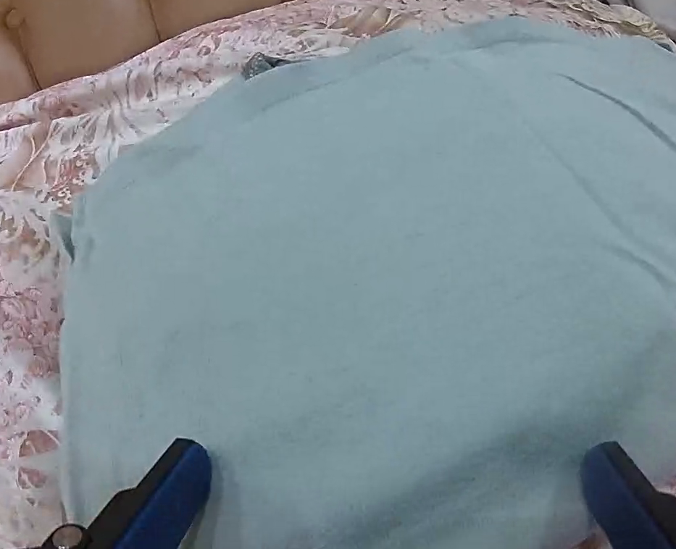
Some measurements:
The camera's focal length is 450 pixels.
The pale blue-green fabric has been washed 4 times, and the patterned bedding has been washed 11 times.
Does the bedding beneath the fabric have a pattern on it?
Yes, the bedding is patterned.

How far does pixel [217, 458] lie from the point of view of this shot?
0.103 m.

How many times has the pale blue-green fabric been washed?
It has been washed 4 times.

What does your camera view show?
A pale blue-green piece of fabric, which looks like a garment, lies spread over pink and white patterned bedding, with two blue and black gripper fingers at the bottom of the view.

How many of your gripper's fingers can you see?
Two gripper fingers are visible.

